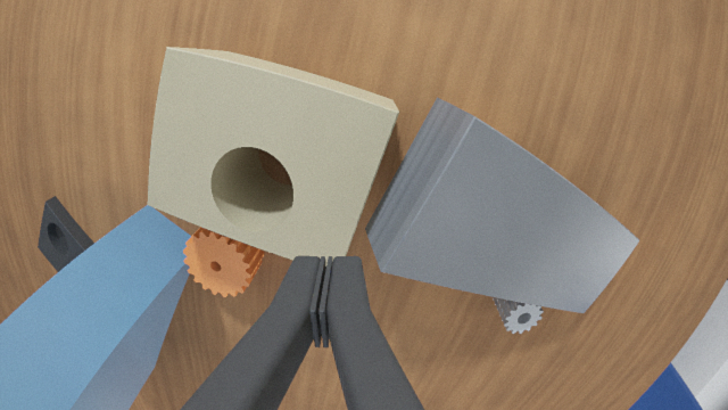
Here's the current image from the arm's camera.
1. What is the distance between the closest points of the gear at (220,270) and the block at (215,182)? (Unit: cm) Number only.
2.0
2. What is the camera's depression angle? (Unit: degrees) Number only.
67
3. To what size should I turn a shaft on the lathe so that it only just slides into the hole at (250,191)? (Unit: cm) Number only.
3.1
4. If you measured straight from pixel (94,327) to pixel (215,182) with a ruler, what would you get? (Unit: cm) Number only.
8.1
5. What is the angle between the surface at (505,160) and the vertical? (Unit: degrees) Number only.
74
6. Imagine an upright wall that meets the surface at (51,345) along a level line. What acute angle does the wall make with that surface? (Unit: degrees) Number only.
0
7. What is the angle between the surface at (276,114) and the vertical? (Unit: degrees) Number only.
90
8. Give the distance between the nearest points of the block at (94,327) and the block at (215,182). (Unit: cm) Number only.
4.3
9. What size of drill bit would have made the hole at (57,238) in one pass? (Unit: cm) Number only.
2.8
